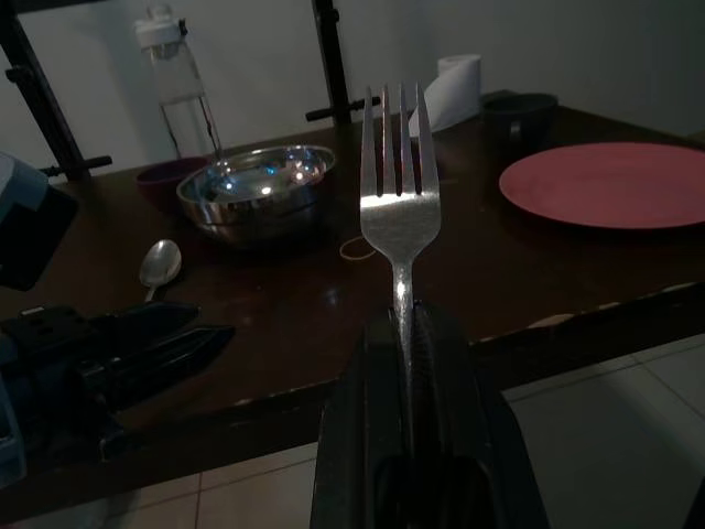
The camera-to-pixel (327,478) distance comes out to 6.8 cm.
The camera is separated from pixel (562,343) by 28.4 cm.
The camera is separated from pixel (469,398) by 7.2 cm.
